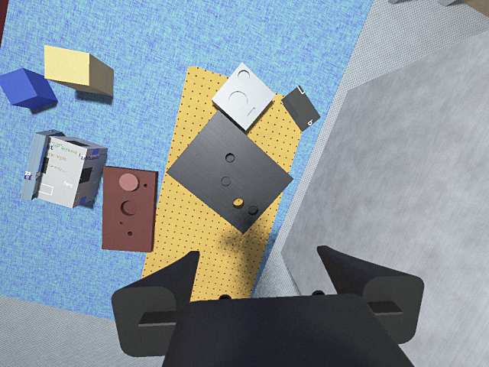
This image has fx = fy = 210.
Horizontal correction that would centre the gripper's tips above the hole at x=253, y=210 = 92 mm
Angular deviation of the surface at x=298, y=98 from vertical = 90°
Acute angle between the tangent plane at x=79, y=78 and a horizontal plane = 0°
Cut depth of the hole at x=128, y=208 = 13 mm
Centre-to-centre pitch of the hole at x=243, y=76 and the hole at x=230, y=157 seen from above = 161 mm
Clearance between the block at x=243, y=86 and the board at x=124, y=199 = 190 mm
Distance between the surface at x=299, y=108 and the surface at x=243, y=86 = 139 mm
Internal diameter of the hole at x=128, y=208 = 35 mm
